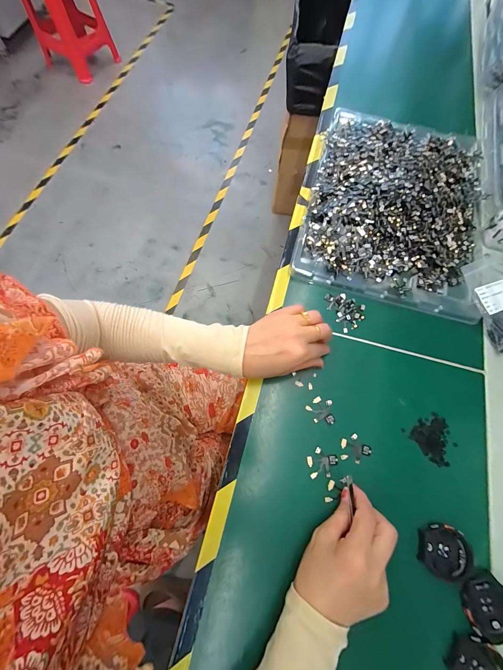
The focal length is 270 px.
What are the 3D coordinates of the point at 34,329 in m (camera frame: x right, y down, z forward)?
(-0.161, -0.004, 0.198)

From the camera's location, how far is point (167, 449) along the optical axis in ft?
1.397

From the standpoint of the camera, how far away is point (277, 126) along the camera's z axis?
164.9 centimetres

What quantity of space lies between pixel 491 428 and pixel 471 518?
0.108 meters

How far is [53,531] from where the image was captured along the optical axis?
21.0 cm

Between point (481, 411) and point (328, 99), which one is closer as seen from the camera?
point (481, 411)

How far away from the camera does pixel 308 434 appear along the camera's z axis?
0.324 meters

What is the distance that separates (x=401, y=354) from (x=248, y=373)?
21.2cm

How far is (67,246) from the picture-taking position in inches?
49.09

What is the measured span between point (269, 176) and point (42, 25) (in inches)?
67.86

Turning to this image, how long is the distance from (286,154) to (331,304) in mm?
1060

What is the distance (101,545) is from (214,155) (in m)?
1.852

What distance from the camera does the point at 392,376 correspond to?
350 millimetres

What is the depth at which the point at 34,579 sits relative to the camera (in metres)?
0.187

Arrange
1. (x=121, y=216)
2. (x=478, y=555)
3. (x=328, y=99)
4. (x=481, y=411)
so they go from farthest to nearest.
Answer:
1. (x=121, y=216)
2. (x=328, y=99)
3. (x=481, y=411)
4. (x=478, y=555)

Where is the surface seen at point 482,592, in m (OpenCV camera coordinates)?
(0.236, 0.263, 0.273)

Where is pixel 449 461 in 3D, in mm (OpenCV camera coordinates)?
(233, 149, 315)

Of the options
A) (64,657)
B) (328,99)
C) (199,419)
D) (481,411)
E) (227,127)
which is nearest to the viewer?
(64,657)

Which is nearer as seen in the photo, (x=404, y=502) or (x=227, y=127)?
(x=404, y=502)

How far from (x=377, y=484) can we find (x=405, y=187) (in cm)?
42.0

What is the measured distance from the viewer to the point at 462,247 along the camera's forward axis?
40.6cm

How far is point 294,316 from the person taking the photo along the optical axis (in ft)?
1.023

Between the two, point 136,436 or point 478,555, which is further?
point 136,436
